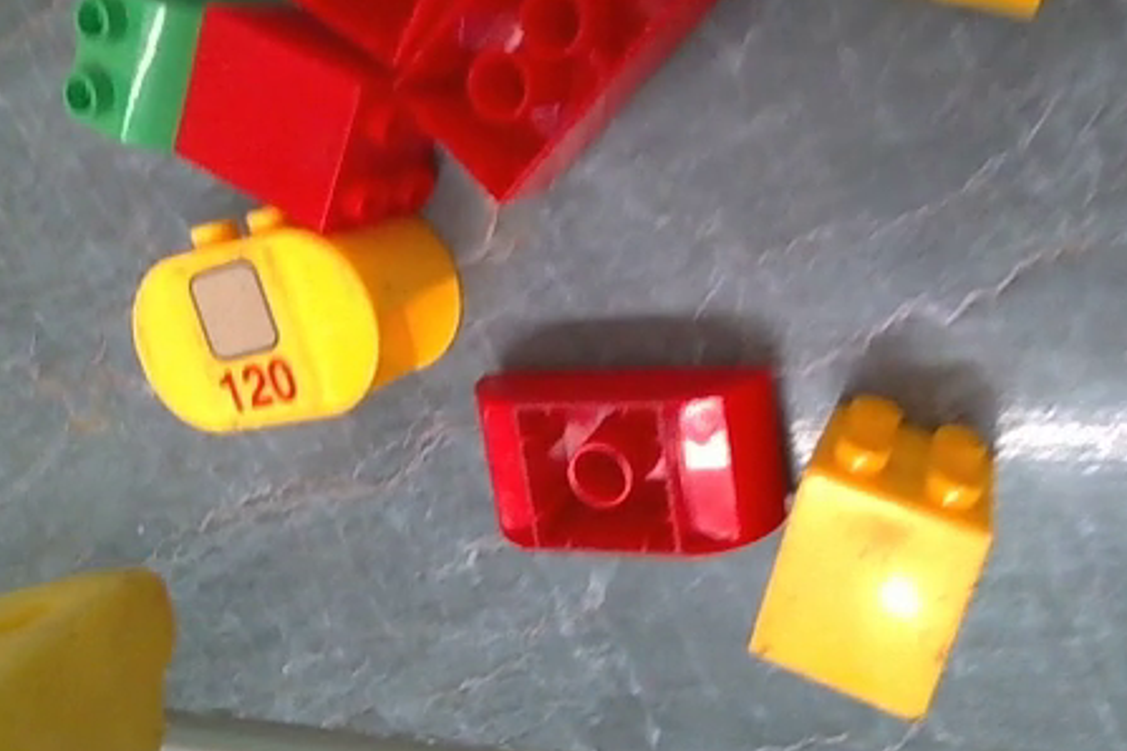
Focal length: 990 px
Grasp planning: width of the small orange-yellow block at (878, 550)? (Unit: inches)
Close to 1.3 in.
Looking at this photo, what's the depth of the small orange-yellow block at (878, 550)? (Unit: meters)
The depth is 0.163 m.
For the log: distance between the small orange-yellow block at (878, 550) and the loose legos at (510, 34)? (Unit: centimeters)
Straight line: 11.2 cm.
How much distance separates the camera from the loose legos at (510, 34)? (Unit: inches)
About 7.1 in from the camera.
